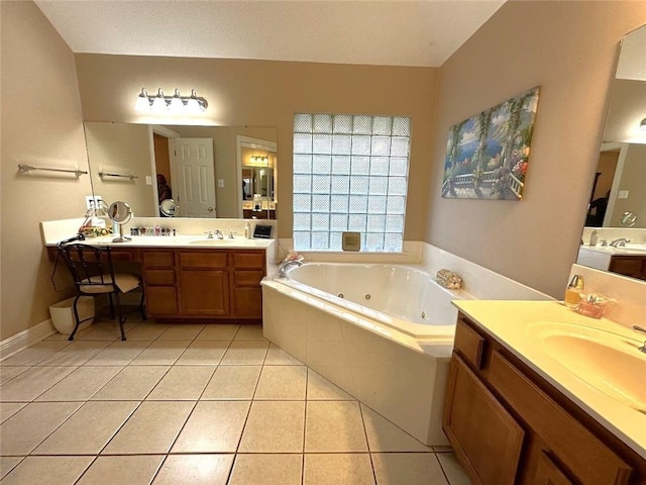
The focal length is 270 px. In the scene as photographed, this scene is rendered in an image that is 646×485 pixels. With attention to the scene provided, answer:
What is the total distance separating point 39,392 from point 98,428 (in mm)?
606

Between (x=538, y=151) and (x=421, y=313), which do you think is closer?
(x=538, y=151)

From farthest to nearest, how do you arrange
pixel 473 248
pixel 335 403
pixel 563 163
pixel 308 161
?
pixel 308 161, pixel 473 248, pixel 335 403, pixel 563 163

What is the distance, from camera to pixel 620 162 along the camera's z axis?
1113 mm

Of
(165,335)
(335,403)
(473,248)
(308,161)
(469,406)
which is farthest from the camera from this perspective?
(308,161)

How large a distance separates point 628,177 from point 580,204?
18 cm

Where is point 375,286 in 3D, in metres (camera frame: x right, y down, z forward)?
(0.54, 0.45, 2.75)

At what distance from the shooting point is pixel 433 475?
126 cm

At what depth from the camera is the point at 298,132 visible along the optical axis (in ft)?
9.04

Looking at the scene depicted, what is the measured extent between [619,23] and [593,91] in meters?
0.24

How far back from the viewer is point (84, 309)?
2.45 metres

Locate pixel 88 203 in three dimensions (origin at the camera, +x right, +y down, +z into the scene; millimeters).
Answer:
(-2313, -383, 2674)

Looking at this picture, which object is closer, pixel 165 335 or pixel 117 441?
pixel 117 441

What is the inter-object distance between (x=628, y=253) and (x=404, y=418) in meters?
1.27

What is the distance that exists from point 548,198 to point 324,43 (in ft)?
7.06

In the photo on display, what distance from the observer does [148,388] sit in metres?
1.75

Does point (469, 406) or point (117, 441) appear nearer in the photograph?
point (469, 406)

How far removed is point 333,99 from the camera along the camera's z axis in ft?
8.68

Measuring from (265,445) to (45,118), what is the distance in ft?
9.85

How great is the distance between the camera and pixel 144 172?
2.74 metres

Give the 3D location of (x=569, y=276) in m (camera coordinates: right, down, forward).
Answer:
(1.16, 0.16, 1.28)

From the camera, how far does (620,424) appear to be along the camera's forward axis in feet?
1.83

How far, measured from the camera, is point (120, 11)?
2182 millimetres
